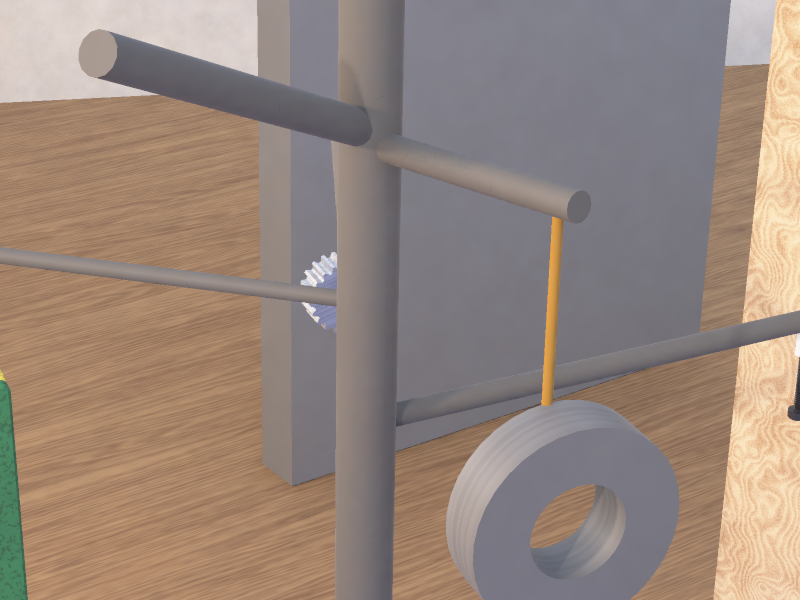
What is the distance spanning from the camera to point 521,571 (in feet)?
1.79

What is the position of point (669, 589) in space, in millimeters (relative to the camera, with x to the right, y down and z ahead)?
(318, 341, 2183)

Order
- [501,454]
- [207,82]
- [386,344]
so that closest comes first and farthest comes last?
[207,82] → [501,454] → [386,344]

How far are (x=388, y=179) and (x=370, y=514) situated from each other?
121 millimetres

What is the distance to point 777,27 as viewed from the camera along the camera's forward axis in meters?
0.85

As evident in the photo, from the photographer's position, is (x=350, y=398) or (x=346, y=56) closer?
(x=346, y=56)

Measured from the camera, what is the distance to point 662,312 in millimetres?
2693

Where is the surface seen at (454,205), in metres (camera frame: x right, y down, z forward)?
(0.070, -0.121, 2.379)

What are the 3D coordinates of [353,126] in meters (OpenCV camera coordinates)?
(-0.014, -0.053, 0.562)

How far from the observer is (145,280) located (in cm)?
62.2

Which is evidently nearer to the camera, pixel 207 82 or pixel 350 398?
pixel 207 82

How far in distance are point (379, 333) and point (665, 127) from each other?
2.01m

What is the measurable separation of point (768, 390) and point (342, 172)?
38.9 cm

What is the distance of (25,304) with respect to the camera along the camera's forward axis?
288.6 cm

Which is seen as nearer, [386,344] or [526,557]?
[526,557]

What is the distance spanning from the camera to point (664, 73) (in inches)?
99.37

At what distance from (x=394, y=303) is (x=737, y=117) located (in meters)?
3.29

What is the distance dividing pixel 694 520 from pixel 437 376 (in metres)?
0.39

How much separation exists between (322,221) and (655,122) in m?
0.55

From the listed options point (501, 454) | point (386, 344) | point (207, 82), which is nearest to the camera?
point (207, 82)

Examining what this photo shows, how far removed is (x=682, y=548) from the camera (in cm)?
226.7

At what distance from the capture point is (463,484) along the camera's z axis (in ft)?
1.78

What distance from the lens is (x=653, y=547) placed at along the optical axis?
0.56 m
